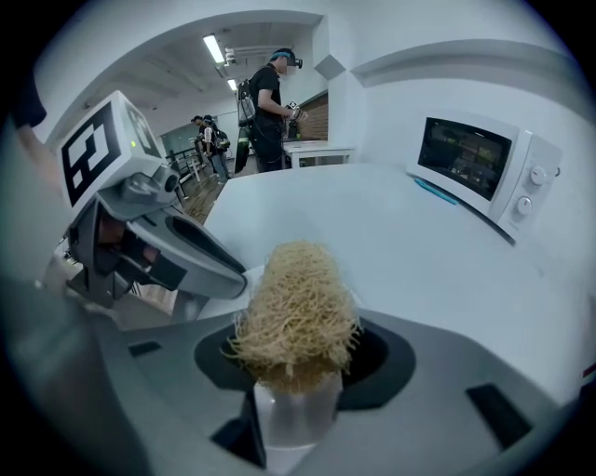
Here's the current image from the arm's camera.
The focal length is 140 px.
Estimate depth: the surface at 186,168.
Estimated at 2.795 meters.
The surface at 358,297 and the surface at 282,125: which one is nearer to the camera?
I'd say the surface at 358,297.
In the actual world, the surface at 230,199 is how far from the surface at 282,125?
They're about 1.070 meters apart.
